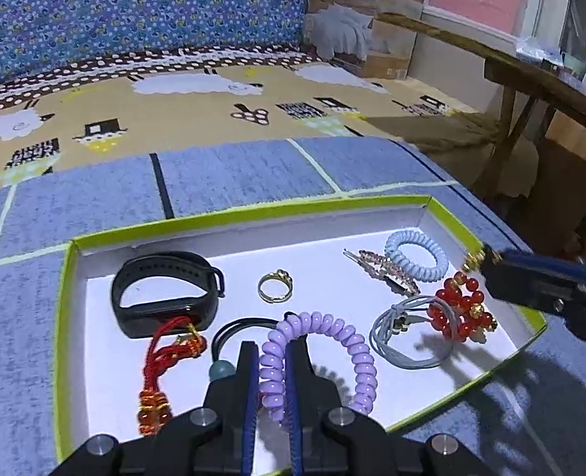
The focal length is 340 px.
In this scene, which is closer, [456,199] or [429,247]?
[429,247]

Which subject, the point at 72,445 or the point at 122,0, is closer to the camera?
the point at 72,445

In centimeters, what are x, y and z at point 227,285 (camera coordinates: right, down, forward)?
(-4.1, 3.0, 20.5)

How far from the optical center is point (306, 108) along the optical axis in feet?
2.41

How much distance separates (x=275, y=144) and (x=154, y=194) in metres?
0.16

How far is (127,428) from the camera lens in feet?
0.41

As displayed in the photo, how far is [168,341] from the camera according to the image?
0.17m

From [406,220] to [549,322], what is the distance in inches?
6.36

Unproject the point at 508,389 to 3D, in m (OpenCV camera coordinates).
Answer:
(0.144, 0.095, 0.172)

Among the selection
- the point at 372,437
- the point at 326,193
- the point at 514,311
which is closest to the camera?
the point at 372,437

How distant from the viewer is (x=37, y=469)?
94 mm

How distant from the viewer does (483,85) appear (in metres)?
1.07

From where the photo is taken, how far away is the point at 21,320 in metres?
0.15

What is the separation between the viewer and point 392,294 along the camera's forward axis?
0.22 metres

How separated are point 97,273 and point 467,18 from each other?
1.50 m

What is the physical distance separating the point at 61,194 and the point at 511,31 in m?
1.45

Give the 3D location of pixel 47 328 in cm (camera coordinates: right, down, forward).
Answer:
(-14.5, 5.1, 15.6)

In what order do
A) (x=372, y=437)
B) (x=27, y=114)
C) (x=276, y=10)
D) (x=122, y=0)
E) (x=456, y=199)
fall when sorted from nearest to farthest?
1. (x=372, y=437)
2. (x=456, y=199)
3. (x=27, y=114)
4. (x=122, y=0)
5. (x=276, y=10)

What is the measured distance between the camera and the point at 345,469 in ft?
0.20

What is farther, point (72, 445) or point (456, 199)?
point (456, 199)

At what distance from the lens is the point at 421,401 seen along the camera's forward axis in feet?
0.53

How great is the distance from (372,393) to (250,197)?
0.20 meters

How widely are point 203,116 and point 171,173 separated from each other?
377 millimetres
